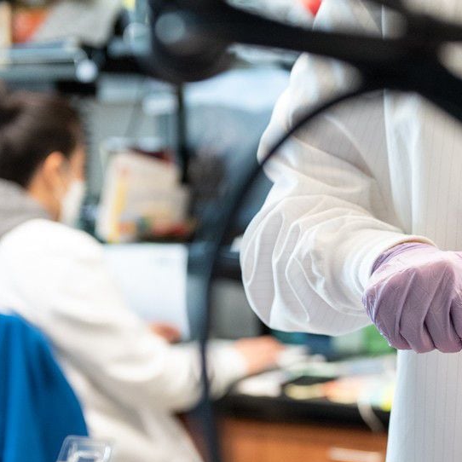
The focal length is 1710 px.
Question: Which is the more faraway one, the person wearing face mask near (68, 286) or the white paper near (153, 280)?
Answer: white paper

